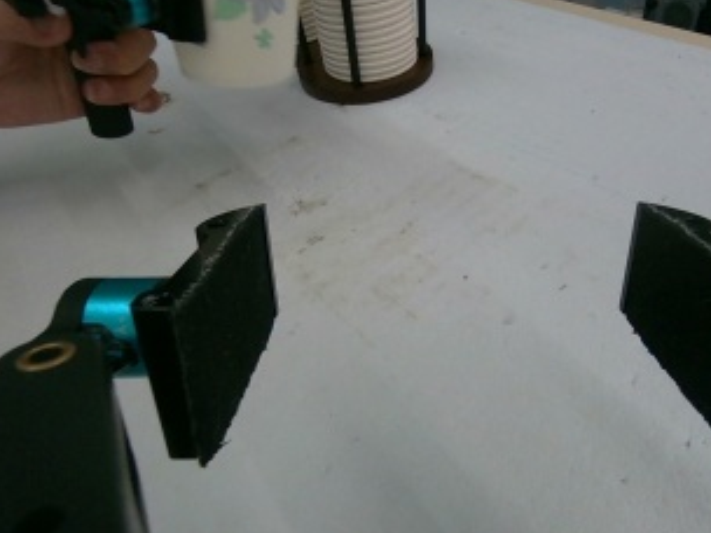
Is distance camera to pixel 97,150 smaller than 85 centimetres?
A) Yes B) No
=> A
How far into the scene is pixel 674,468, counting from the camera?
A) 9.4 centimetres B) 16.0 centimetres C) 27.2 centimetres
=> B
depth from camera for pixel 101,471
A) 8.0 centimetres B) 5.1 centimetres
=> B
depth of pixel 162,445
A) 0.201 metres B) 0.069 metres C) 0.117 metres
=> A
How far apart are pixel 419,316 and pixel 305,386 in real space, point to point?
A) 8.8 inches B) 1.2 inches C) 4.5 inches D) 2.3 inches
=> D
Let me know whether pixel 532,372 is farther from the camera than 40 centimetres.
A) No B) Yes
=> A
